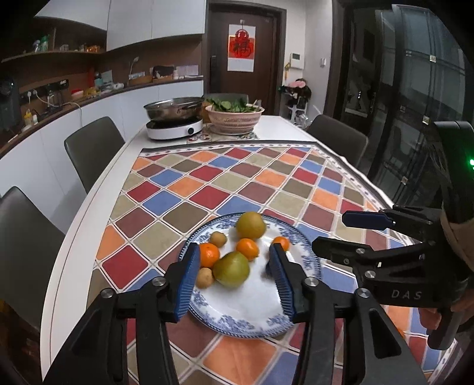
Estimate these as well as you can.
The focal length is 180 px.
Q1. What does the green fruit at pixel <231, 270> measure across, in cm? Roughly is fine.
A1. 5 cm

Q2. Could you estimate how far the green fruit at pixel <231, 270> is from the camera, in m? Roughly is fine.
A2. 0.21 m

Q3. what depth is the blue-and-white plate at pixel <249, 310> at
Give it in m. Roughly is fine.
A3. 0.21 m

